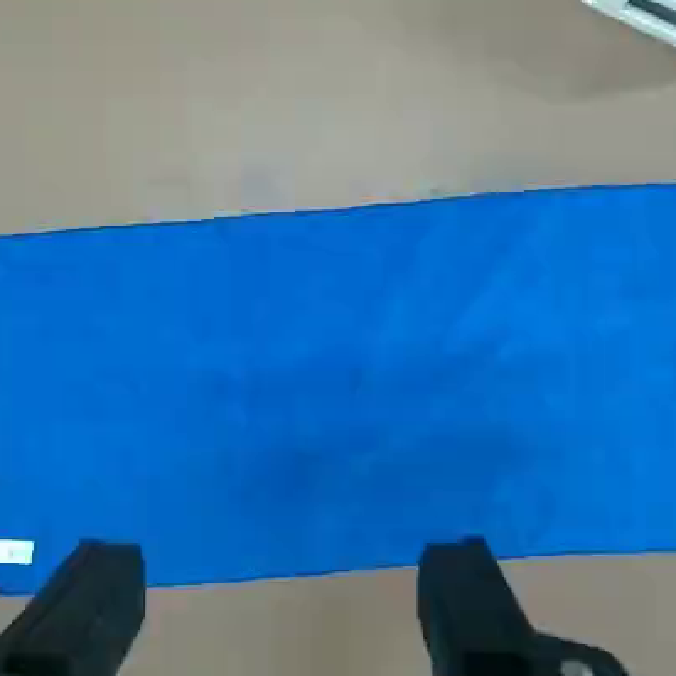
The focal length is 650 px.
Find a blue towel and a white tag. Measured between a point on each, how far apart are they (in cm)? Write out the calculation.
Blue towel: at (312, 391), depth ≈ 60.1 cm
White tag: at (12, 552), depth ≈ 63.0 cm
Gap in the image plane ≈ 33.2 cm
Depth gap = 63.0 − 60.1 = 2.9 cm
Distance = √(gap in the image plane² + depth gap²) = √(33.2² + 2.9²) = 33.3 cm
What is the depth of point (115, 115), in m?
0.571
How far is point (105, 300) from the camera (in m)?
0.591
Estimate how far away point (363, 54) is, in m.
0.561
